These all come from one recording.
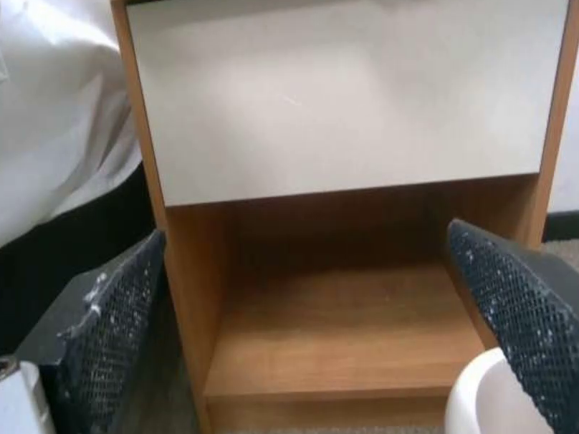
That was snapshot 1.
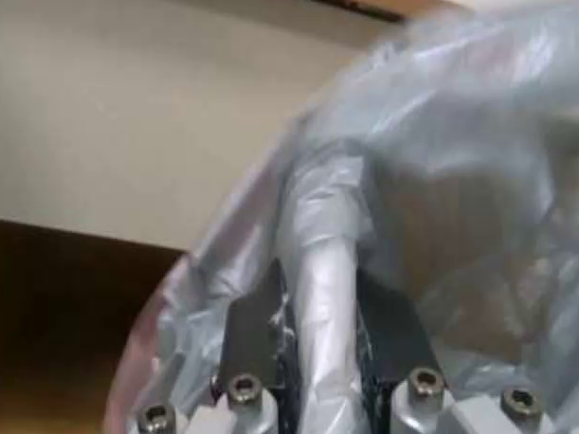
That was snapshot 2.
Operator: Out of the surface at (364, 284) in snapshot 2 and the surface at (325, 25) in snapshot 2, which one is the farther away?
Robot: the surface at (325, 25) in snapshot 2
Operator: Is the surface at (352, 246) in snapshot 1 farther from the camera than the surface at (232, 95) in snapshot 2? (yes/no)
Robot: yes
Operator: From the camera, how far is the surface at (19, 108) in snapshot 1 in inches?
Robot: 10.1 inches
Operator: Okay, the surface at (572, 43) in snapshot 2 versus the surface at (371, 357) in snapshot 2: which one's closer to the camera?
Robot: the surface at (371, 357) in snapshot 2
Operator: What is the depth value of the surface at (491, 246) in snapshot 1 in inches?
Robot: 4.1 inches
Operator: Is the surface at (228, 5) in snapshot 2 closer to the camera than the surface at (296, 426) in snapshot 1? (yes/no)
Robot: yes
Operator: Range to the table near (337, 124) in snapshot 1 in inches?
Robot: 12.7 inches
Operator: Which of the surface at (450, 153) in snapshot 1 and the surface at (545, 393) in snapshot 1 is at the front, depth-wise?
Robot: the surface at (545, 393) in snapshot 1
